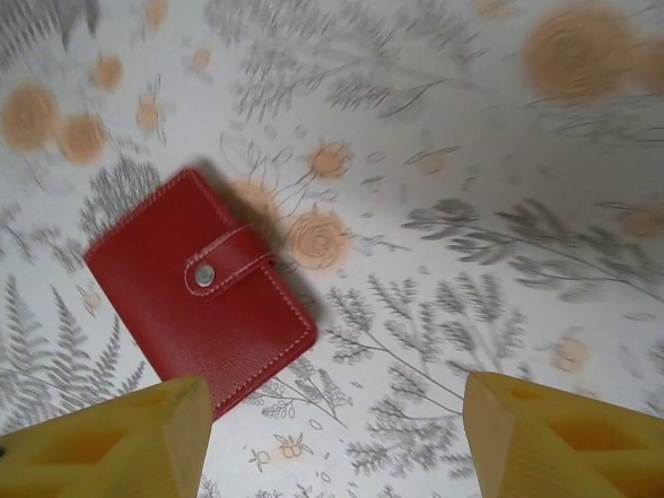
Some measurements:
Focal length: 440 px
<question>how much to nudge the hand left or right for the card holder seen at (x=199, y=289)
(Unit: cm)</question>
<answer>left by 6.0 centimetres</answer>
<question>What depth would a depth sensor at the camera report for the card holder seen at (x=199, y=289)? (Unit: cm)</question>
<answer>19.9 centimetres</answer>
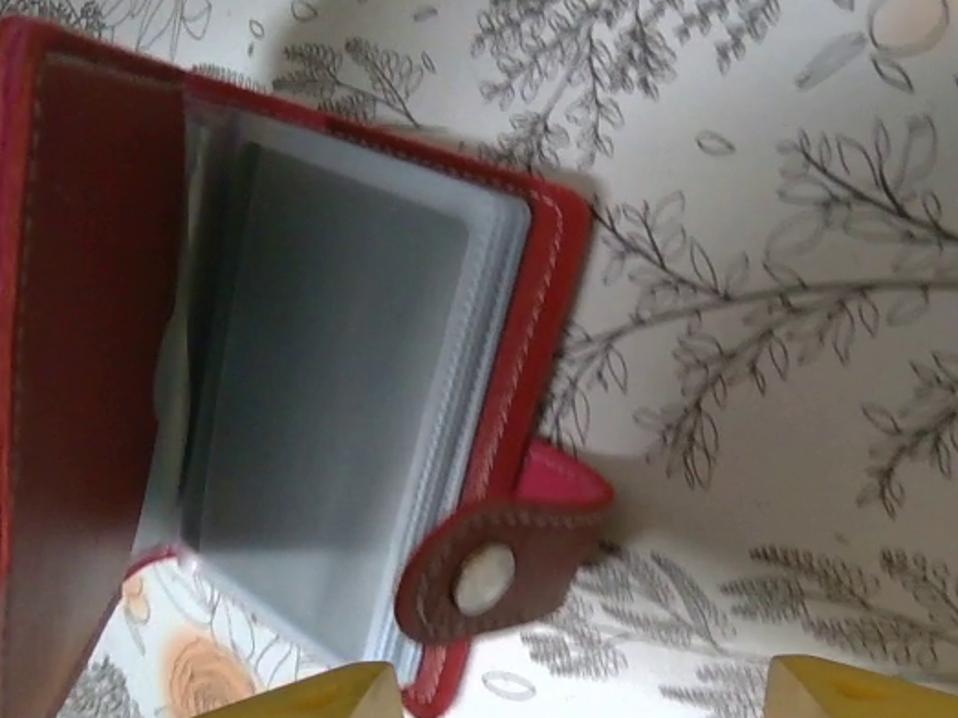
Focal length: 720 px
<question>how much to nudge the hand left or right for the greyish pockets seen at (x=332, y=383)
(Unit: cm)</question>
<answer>left by 4.4 centimetres</answer>
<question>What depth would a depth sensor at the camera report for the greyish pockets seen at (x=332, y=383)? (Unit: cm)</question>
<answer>12.6 centimetres</answer>
